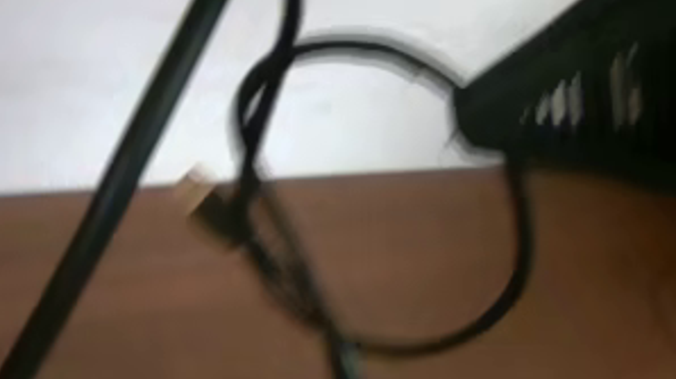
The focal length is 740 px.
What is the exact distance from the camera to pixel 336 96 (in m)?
0.759

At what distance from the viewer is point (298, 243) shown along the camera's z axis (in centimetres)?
75.4

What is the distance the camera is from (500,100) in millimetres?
183

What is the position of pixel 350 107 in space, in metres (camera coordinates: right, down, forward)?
(0.015, -0.086, 0.779)

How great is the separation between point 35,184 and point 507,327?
1.561ft

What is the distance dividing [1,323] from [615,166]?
0.547 m

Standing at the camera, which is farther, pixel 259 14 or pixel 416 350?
pixel 416 350

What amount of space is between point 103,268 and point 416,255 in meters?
0.314

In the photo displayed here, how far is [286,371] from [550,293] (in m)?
0.325

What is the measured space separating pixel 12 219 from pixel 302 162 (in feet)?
0.945

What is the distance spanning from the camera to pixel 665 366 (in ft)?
2.535

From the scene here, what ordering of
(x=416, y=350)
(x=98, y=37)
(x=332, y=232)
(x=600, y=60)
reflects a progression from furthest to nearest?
(x=332, y=232) > (x=416, y=350) > (x=98, y=37) > (x=600, y=60)

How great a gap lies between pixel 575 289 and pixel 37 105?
1.911ft

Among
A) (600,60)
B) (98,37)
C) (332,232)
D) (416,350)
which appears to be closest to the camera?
(600,60)

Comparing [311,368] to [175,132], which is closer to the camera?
[311,368]

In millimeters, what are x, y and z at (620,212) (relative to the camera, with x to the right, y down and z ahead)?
(379, 31, 959)

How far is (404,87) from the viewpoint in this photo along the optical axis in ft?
2.576

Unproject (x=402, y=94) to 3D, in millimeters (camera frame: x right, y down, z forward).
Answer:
(71, -103, 789)

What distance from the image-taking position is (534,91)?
0.595 ft

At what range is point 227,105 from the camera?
2.350 ft

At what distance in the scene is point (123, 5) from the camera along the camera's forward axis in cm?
60.1

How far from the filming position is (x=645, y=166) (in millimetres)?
182

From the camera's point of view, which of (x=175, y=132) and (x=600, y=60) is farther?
(x=175, y=132)
